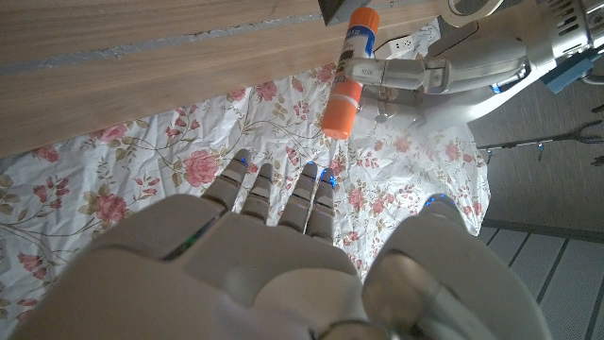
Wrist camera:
what depth is the point at column 305, row 101 at
(Unit: millimeters) Tell me briefly.
Answer: It's 645 millimeters away.
what depth is the point at column 224, row 129 at
(Unit: millimeters) Tell me briefly.
Answer: It's 555 millimeters away.
what depth is the point at column 478, row 15 at
(Unit: millimeters) Tell me briefly.
Answer: It's 407 millimeters away.
what depth is the point at column 516, row 259 at
(Unit: millimeters) Tell me briefly.
Answer: It's 1553 millimeters away.
what depth is the point at column 121, row 121 at
(Unit: millimeters) Tell me briefly.
Answer: It's 441 millimeters away.
what depth is the point at column 120, row 80 at
(Unit: millimeters) Tell me briefly.
Answer: It's 311 millimeters away.
Depth of the point at column 514, row 204 from the viewer (millimeters)? Tell me briefly.
Answer: I'd say 1712 millimeters.
